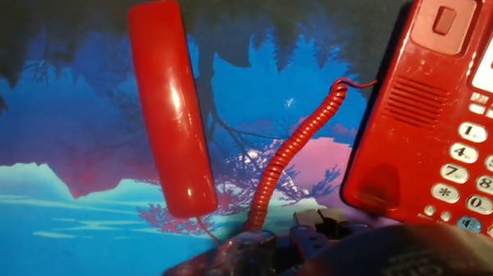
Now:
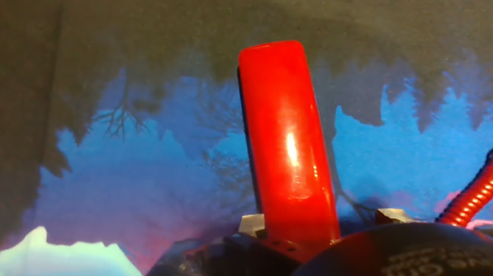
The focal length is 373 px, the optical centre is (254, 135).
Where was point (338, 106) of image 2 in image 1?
[215, 52]
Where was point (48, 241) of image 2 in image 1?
out of view
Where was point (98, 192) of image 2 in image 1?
[30, 125]
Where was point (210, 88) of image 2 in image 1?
[113, 40]
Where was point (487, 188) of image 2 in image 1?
[324, 112]
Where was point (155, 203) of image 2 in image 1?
[74, 132]
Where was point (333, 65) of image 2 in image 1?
[210, 19]
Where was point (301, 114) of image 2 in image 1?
[173, 58]
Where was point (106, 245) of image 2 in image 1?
[38, 164]
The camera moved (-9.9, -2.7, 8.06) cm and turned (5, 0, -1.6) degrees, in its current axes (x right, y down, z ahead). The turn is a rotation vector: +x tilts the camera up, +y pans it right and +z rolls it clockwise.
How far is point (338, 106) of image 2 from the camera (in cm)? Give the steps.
Match in image 1: (215, 52)
Lens distortion: small
Corrected for the turn = (215, 52) rotated by (-5, 0, 1.6) degrees = (217, 85)
Shift in x = 217 − 338 = -121 px
Pixels from centre = 217 − 254 = -37 px
Depth = (focal length × move right − pixels from centre × move ahead) / shift = (373 × (-9.9) − (-37) × 8.06) / (-121) = (-3692.7 − (-298.22)) / (-121) = -3394.48 / (-121) = 28.1 cm
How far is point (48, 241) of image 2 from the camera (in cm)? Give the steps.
Match in image 1: out of view, so can't triangulate
Estimated depth ≈ 27.7 cm
